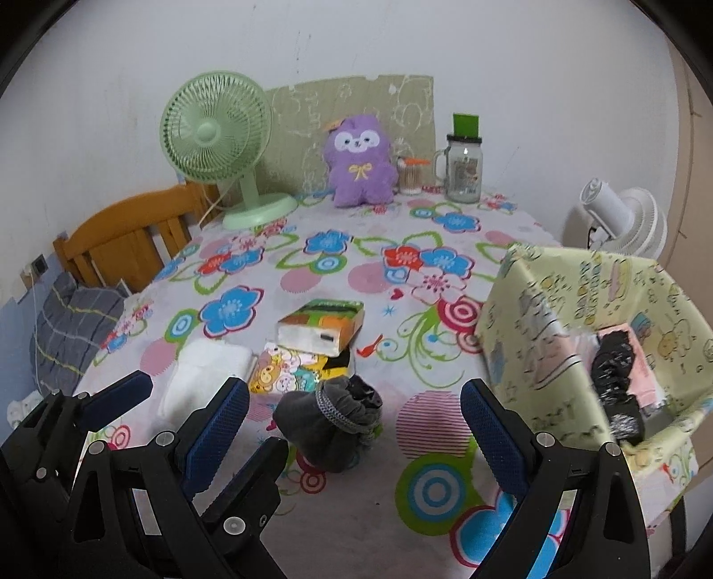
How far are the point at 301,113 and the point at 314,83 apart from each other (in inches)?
3.16

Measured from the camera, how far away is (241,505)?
65 millimetres

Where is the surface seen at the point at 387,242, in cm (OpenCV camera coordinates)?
(4.9, -9.2, 38.9)

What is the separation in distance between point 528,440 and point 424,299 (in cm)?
22.4

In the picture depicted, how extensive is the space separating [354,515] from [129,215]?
0.942 meters

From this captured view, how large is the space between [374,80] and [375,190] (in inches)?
11.10

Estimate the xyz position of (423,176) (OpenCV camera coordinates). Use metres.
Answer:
(0.151, -0.280, 0.538)

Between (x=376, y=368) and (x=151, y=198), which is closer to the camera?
(x=376, y=368)

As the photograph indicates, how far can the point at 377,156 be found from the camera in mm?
483

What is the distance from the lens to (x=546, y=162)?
53.2 cm

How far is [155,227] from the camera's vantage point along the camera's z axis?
66.3 centimetres

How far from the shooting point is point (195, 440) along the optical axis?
0.225ft

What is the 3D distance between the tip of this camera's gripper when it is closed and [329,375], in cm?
6.3

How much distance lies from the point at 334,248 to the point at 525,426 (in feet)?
1.150

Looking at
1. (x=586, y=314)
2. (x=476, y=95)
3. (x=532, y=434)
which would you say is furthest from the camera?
(x=476, y=95)

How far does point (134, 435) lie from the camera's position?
17.2 cm

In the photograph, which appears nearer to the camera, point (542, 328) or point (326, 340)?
point (542, 328)

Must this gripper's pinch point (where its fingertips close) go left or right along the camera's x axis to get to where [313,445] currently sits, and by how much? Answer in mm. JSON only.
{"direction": "left", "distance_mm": 25}

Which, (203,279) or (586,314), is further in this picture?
(203,279)

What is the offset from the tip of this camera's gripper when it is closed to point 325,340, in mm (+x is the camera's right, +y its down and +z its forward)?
(-22, -10, 71)

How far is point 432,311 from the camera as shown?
0.267 meters

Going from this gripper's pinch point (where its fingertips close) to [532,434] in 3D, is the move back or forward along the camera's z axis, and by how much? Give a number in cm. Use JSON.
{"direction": "back", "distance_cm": 6.1}

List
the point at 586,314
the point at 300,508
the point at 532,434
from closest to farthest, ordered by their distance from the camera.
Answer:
the point at 532,434
the point at 300,508
the point at 586,314

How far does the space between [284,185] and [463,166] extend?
0.423 meters

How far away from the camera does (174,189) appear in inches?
22.71

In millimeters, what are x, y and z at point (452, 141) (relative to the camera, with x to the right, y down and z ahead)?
(189, -316, 438)

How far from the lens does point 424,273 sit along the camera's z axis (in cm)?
32.0
